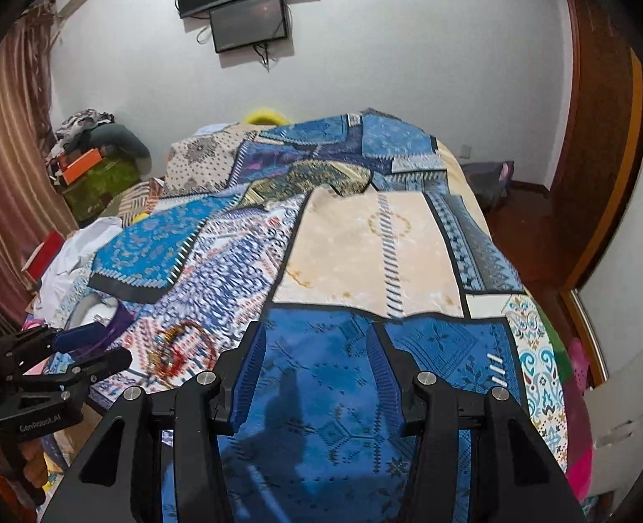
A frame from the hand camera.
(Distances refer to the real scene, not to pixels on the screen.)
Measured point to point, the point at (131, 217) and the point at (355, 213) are 989 millimetres apart.
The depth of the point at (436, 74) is 1058 millimetres.
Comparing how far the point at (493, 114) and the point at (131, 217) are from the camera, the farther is the point at (493, 114).
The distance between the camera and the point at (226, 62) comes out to 1046 millimetres.
